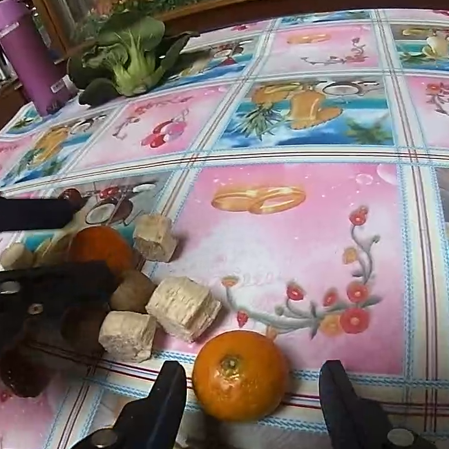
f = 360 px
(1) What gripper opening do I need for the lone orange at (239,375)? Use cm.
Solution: 3.2 cm wide.
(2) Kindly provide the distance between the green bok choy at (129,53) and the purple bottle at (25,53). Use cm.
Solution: Around 21.3 cm.
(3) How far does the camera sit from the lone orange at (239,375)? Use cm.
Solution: Around 10.7 cm.
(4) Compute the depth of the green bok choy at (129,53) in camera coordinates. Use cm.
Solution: Approximately 31.8 cm.
